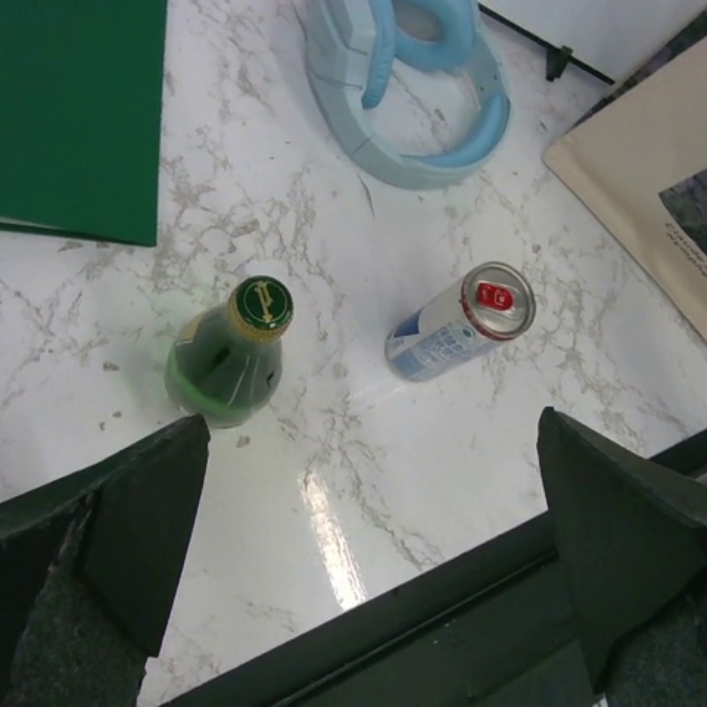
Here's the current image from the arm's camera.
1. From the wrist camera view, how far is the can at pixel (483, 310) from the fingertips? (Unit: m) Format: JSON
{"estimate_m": 0.226}
